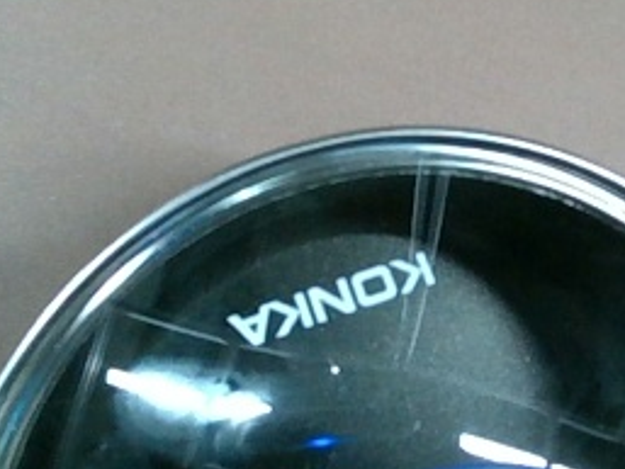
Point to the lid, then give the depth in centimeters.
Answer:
(429, 334), 21.1 centimeters

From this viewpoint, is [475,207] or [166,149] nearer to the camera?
[475,207]

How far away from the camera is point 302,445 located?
0.693 ft

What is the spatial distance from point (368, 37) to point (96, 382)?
0.130 meters

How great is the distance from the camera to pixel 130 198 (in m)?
0.262

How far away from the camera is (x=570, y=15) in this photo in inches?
10.68

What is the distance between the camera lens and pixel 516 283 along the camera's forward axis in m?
0.205

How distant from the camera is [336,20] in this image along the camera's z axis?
267 mm

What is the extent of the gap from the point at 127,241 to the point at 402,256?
0.059 metres

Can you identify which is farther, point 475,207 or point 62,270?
point 62,270

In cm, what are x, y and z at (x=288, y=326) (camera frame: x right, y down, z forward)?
(-0.5, 2.0, 20.5)

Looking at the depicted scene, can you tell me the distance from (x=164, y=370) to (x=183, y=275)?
0.070 ft

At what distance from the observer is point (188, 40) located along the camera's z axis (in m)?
0.265

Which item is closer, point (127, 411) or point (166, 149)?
point (127, 411)

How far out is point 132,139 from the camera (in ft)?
0.862

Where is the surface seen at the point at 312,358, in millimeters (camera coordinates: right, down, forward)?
(1, 27, 209)

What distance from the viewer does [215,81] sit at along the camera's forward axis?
265mm

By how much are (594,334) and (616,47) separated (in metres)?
0.107
